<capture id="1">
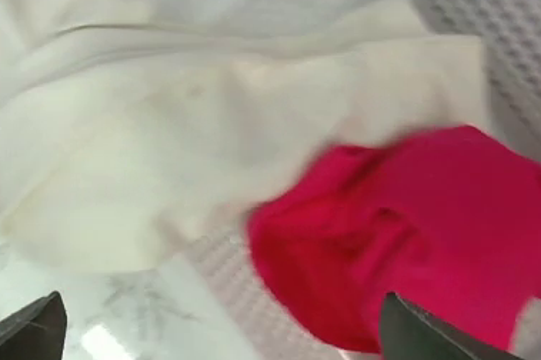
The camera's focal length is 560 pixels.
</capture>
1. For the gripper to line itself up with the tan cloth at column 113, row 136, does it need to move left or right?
left
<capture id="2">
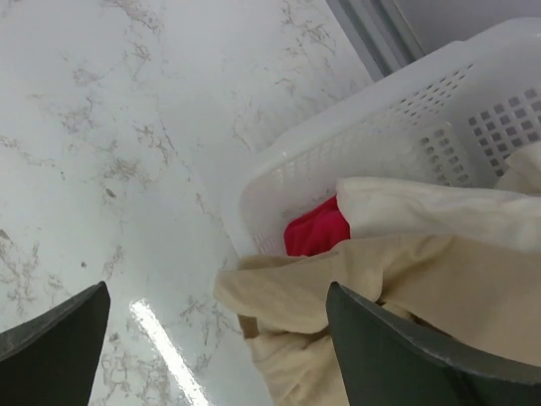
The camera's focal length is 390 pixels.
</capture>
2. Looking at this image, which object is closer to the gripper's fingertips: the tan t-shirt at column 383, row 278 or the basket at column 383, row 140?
the tan t-shirt
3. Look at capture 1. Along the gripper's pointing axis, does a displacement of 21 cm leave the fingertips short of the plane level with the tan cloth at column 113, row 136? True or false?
false
